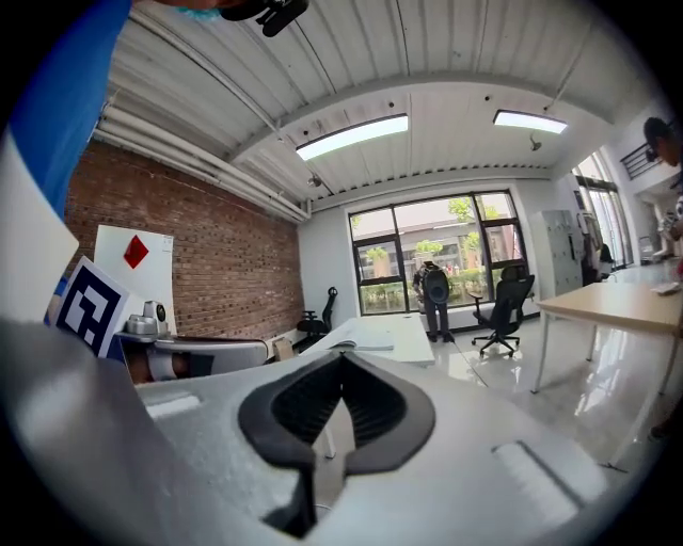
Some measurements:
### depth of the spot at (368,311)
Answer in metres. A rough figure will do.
It's about 3.29 m away.

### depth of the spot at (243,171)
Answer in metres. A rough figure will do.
It's about 1.90 m away.

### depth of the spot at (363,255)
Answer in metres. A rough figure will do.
It's about 3.36 m away.

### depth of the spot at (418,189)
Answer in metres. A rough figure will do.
It's about 2.70 m away.

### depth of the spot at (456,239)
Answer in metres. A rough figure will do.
It's about 2.75 m away.

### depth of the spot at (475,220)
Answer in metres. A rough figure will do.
It's about 2.61 m away.

